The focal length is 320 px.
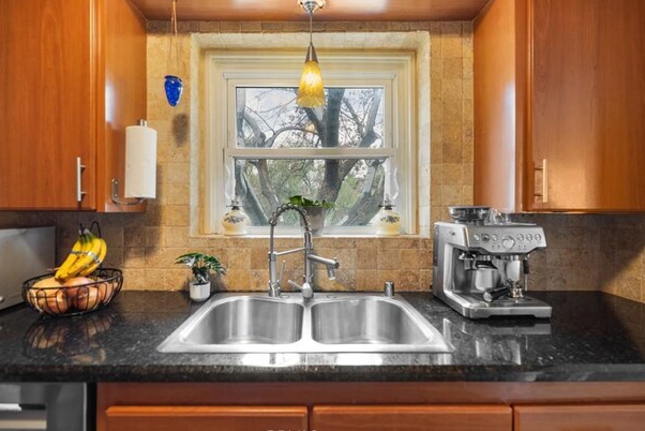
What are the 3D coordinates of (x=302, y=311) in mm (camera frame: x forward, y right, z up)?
(1238, -76, -373)

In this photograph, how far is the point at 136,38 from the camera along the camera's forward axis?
52.3 inches

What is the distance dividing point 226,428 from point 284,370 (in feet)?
0.64

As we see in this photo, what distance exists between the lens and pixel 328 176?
5.30ft

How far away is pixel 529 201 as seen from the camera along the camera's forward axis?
105 cm

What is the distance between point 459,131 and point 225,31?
1136 mm

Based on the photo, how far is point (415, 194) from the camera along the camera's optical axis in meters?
1.57

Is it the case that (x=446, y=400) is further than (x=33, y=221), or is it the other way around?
(x=33, y=221)

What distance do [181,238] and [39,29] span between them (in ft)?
2.82

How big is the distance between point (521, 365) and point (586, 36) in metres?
1.09

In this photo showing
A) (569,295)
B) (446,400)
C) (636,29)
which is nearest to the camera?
(446,400)

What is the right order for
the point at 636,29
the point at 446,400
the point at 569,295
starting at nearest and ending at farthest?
1. the point at 446,400
2. the point at 636,29
3. the point at 569,295

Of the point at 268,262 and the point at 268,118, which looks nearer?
the point at 268,262

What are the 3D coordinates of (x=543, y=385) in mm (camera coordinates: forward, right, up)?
(740, 525, -403)

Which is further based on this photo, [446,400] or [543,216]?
[543,216]

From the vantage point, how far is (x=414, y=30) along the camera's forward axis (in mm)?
1425

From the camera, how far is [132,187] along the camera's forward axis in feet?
3.90

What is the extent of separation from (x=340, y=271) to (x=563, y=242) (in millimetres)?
1003

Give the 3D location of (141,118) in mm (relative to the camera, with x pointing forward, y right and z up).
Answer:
(1367, -762, 410)

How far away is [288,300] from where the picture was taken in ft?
4.21

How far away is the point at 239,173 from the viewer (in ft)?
5.35

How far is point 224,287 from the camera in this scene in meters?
1.40

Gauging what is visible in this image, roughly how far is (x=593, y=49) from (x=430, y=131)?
59 cm
